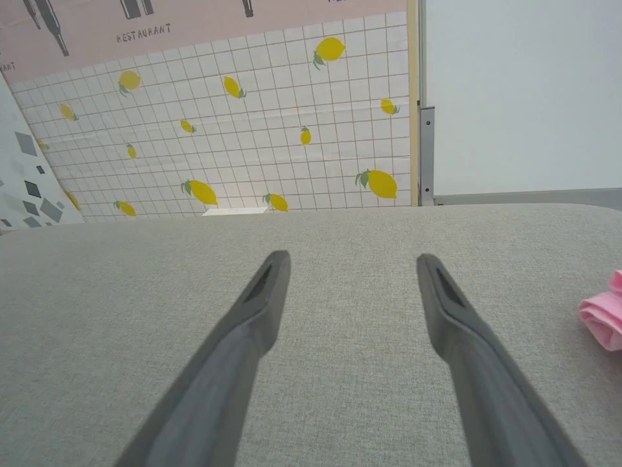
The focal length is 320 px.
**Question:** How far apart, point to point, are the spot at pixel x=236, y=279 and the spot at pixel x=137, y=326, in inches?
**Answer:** 3.6

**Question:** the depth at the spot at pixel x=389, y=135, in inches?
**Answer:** 29.4

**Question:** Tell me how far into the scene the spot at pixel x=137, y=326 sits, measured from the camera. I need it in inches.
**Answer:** 11.3

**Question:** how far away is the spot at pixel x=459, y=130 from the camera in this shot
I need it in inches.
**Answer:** 32.7

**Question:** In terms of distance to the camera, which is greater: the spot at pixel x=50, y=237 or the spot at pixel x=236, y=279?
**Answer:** spot at pixel x=50, y=237

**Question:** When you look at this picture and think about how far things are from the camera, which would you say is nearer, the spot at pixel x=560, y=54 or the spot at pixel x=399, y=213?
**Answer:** spot at pixel x=399, y=213

